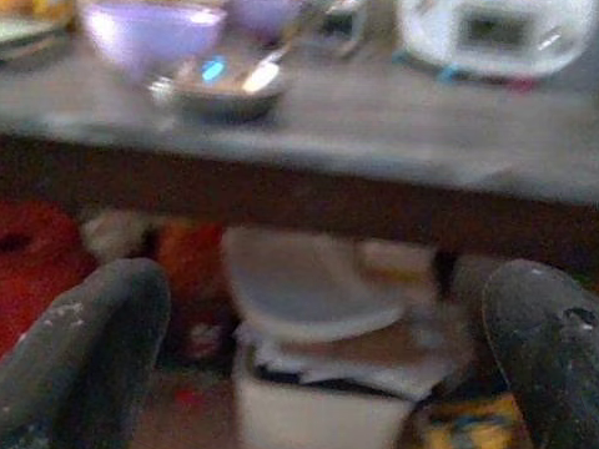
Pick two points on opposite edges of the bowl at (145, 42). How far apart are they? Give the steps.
True size ≈ 12.6 cm
Endpoints: (92, 42), (217, 42)
Apparent size = 217 − 92 = 125 px
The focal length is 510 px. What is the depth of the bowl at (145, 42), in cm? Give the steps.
Distance from the camera = focal length × true size ÷ apparent size = 510 × 12.6 ÷ 125 = 51.4 cm
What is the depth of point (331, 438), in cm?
95.3
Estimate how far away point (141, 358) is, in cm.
8.6
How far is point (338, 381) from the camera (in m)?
0.876
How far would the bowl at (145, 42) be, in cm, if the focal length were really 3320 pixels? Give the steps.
Distance from the camera = focal length × true size ÷ apparent size = 3320 × 12.6 ÷ 125 = 334.7 cm
